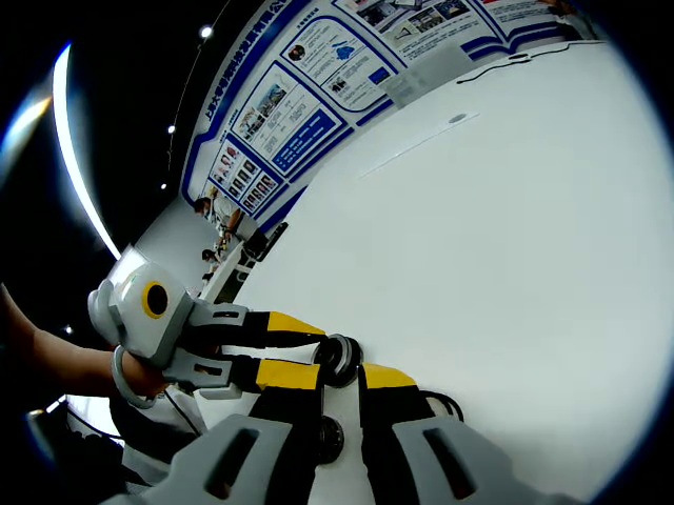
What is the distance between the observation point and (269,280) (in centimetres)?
47.6

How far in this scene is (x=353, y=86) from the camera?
1.62 m

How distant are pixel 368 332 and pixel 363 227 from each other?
16.8cm

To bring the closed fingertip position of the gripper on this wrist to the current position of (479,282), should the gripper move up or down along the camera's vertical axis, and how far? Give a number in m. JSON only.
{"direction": "up", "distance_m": 0.047}

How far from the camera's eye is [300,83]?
5.522 feet

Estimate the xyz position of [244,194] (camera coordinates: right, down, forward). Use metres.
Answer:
(-1.530, -1.052, 3.205)

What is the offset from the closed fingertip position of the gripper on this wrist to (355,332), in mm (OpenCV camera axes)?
(8, 2, 62)

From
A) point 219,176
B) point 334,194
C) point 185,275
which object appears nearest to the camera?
point 334,194

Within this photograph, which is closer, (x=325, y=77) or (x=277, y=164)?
(x=325, y=77)

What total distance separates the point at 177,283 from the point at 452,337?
215mm

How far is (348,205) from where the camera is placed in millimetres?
412

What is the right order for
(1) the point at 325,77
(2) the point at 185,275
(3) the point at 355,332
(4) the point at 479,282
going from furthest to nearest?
(2) the point at 185,275 → (1) the point at 325,77 → (3) the point at 355,332 → (4) the point at 479,282

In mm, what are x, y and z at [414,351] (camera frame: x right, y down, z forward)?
(49, 61, 135)

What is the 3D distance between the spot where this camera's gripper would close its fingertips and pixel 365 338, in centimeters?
5.2

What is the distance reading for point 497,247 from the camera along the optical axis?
0.13m

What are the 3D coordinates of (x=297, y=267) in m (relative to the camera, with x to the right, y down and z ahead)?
(-0.078, 0.013, 0.395)

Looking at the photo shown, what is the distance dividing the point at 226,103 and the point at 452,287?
307.6cm

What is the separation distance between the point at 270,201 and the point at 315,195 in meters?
2.76

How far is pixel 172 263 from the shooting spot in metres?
3.56

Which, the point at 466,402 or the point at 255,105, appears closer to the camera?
the point at 466,402

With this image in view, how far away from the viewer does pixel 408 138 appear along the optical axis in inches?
17.15

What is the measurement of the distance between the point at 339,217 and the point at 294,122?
226.3 cm

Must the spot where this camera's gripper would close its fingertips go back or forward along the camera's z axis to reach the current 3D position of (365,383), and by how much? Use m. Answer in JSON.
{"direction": "back", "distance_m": 0.040}

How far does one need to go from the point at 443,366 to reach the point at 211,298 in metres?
2.06

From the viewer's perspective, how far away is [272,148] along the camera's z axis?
7.973 ft

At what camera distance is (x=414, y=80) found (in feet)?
2.19

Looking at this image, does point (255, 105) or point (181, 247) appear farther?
point (181, 247)
